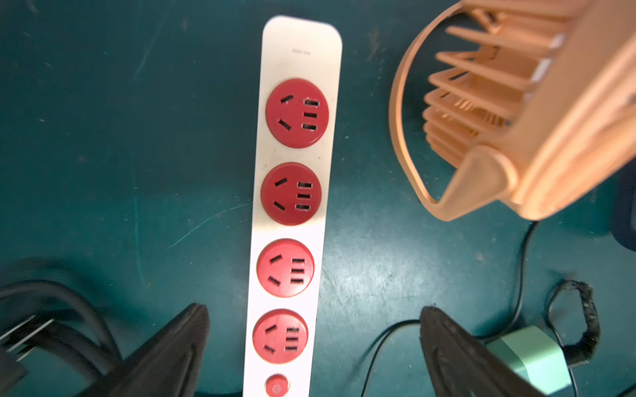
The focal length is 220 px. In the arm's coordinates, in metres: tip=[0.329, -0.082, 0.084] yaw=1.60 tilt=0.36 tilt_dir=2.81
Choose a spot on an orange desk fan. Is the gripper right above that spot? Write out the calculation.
Orange desk fan: pixel (528, 114)
Where the gripper would land: (306, 269)
Gap right in the picture ≈ 0.069 m
Gap up in the picture ≈ 0.076 m
Picture right, in the arm's axes = (cos(yaw), sin(yaw)) = (cos(1.60), sin(1.60)) = (-0.029, 1.000)
Picture up, in the arm's axes = (-sin(yaw), cos(yaw)) = (-1.000, -0.029)
Move = gap right × picture right + gap up × picture up = 0.069 × (-0.029, 1.000) + 0.076 × (-1.000, -0.029) = (-0.078, 0.067) m
Target = tip + move = (0.329, -0.082) + (-0.078, 0.067) = (0.251, -0.015) m
Length of the move = √((-0.078)² + 0.067²) = 0.103 m
Lined up (within 0.02 m)? 0.103 ≥ 0.02, so no
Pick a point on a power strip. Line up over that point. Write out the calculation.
Power strip: pixel (301, 55)
Where the gripper would land: (306, 269)
Gap right in the picture ≈ -0.001 m
Gap up in the picture ≈ 0.116 m
Picture right, in the arm's axes = (cos(yaw), sin(yaw)) = (cos(1.60), sin(1.60)) = (-0.029, 1.000)
Picture up, in the arm's axes = (-sin(yaw), cos(yaw)) = (-1.000, -0.029)
Move = gap right × picture right + gap up × picture up = -0.001 × (-0.029, 1.000) + 0.116 × (-1.000, -0.029) = (-0.116, -0.004) m
Target = tip + move = (0.329, -0.082) + (-0.116, -0.004) = (0.213, -0.086) m
Length of the move = √((-0.116)² + (-0.004)²) = 0.116 m
Lined up to begin with (within 0.02 m)? 0.116 ≥ 0.02, so no
